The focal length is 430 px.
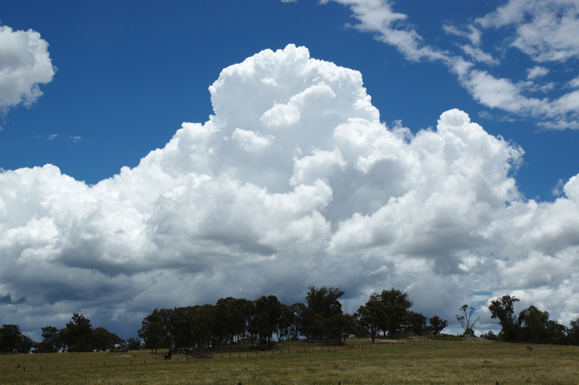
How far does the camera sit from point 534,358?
70.9 metres

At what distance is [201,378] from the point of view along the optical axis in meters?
50.6

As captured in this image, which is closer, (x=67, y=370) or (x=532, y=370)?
(x=532, y=370)

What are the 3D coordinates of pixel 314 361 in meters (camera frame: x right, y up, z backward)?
(4.34, -28.88, -74.06)

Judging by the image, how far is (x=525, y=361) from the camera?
66125 mm

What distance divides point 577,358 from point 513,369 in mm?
27668

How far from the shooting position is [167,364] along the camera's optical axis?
76.7m

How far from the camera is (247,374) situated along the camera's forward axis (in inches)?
2125

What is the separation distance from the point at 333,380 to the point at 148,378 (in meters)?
23.5

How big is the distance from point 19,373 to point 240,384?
5370cm

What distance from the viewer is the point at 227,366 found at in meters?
66.8

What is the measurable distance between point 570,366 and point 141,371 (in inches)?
2370

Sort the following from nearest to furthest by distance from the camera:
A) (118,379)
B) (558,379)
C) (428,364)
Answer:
(558,379) < (118,379) < (428,364)

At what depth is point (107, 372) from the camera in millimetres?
64500

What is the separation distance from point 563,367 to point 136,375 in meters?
56.5

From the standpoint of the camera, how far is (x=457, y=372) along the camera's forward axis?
170 feet

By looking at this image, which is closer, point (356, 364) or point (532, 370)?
point (532, 370)

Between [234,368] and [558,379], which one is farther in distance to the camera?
[234,368]

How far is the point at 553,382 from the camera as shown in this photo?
42375 millimetres

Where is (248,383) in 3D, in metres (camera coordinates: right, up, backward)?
(-4.22, -19.74, -44.75)

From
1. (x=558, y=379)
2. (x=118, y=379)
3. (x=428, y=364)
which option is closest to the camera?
(x=558, y=379)

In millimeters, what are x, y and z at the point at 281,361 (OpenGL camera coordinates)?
(-1425, -30191, -77438)

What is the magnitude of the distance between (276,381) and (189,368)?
25.9 m
